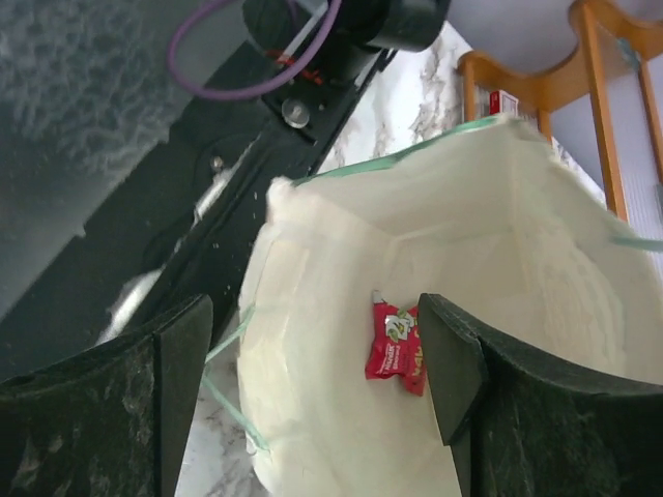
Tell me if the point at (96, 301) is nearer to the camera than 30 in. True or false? true
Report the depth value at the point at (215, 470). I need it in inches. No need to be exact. ~12 in
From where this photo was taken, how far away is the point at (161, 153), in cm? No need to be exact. ~33 cm
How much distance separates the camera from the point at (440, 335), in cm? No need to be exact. ~12 cm
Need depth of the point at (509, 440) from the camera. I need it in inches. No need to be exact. ~3 in
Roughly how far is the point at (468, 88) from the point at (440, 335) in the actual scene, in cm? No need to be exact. ~49 cm
